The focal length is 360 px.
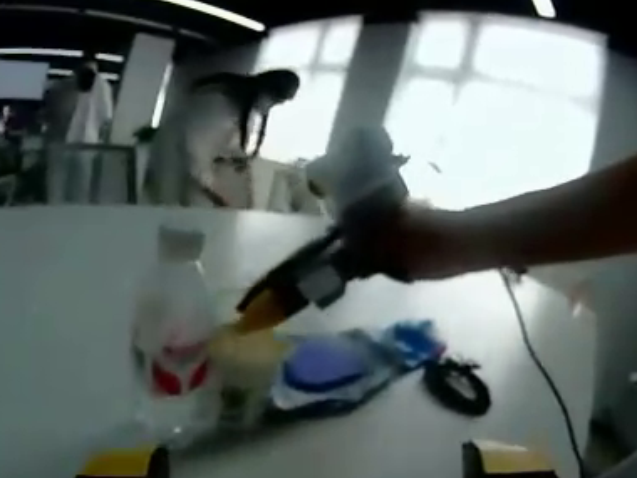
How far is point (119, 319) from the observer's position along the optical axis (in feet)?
1.286

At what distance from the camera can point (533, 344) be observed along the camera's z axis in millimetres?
700

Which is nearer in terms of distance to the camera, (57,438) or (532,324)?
(57,438)

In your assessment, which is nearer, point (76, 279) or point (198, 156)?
point (76, 279)

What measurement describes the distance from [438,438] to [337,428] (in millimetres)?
117

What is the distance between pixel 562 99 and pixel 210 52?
5170 millimetres

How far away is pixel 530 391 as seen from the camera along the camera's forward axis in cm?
47.4

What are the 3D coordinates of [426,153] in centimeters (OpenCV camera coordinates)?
(86.5, -70.8, 273.7)

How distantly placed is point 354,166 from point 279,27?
4.686 m

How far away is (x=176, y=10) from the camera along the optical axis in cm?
411.5

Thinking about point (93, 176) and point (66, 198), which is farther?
point (93, 176)

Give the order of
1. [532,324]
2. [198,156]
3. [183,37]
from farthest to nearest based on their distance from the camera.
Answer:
[183,37], [198,156], [532,324]

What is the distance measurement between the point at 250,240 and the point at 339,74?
302.6 centimetres

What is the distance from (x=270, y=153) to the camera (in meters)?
4.041

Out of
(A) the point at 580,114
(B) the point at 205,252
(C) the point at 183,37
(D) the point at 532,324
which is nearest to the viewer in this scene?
(B) the point at 205,252

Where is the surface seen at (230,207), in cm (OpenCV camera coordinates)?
(-44.4, -16.9, 177.8)

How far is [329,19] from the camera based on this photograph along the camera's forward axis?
136.94 inches

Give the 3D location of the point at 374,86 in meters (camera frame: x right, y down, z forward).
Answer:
(0.520, -1.434, 3.084)

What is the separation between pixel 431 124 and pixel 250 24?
2757 millimetres

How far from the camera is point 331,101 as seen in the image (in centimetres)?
344.4

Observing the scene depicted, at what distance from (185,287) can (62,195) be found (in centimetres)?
128.0

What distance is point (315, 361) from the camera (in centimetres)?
40.2

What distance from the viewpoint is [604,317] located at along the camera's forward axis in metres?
1.698
